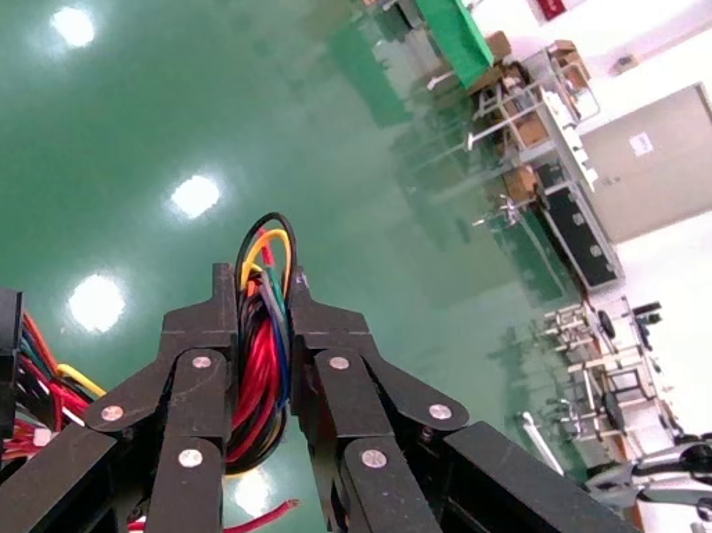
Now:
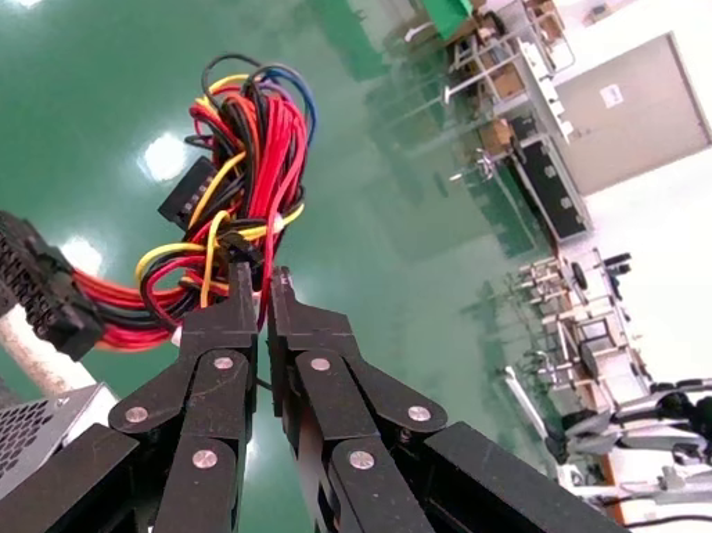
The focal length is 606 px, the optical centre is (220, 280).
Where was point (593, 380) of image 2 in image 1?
[620, 431]
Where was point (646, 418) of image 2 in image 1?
[670, 471]
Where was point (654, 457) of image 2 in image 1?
[679, 512]
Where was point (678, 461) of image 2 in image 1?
[703, 517]
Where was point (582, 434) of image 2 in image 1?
[603, 484]
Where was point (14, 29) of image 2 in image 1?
[40, 79]
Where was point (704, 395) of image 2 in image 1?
out of view
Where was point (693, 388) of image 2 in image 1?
out of view
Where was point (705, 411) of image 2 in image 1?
out of view
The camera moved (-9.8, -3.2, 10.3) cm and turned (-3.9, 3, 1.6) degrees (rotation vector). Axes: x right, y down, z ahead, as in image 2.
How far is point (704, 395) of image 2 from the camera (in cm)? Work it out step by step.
Match in image 1: out of view, so can't triangulate
Depth ≈ 376.2 cm
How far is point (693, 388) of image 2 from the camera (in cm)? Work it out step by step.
Match in image 1: out of view, so can't triangulate
Depth ≈ 384.0 cm
